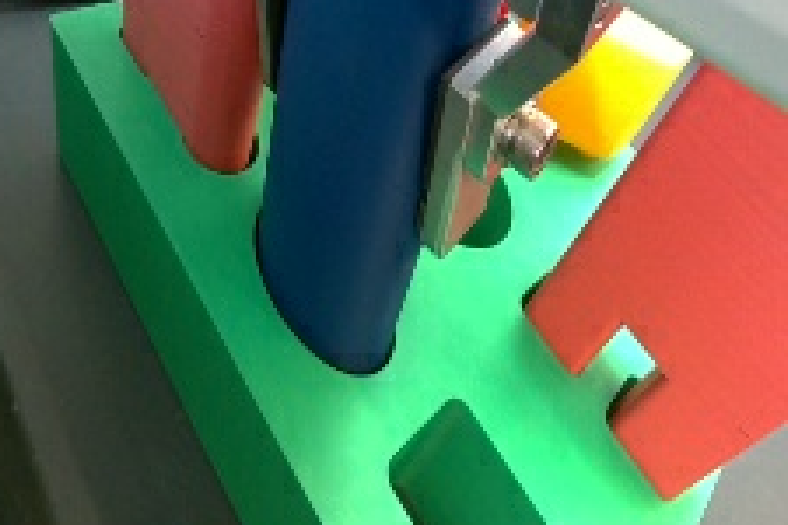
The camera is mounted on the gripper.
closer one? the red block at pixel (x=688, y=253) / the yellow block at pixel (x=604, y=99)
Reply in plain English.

The red block is in front.

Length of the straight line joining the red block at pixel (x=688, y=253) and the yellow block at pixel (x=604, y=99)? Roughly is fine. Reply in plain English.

Roughly 93 mm.

